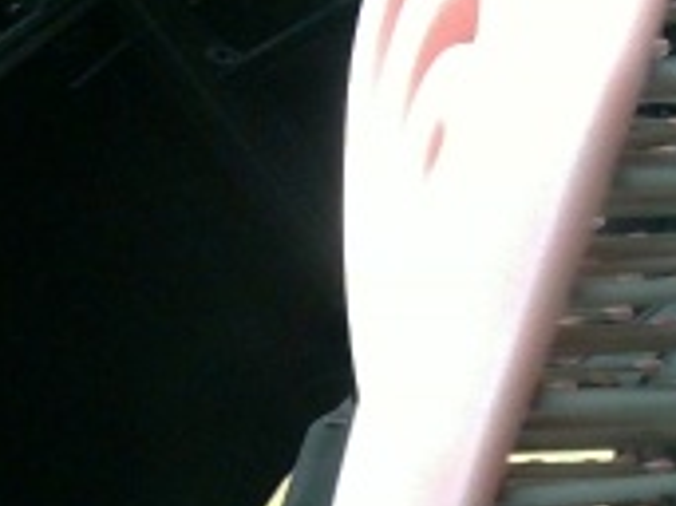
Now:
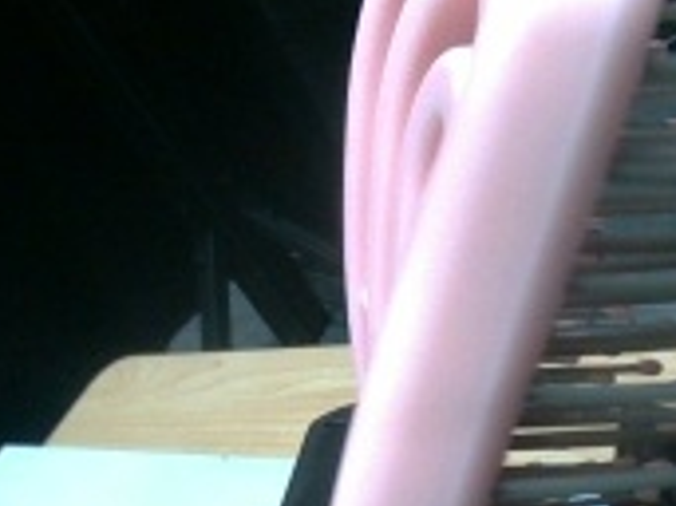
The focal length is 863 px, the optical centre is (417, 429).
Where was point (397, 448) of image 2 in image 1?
moved
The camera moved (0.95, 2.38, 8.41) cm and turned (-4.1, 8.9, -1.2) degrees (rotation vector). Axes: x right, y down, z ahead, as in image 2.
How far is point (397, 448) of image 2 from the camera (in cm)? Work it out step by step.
Match in image 1: it moved, so can't triangulate
Estimated depth ≈ 5.7 cm
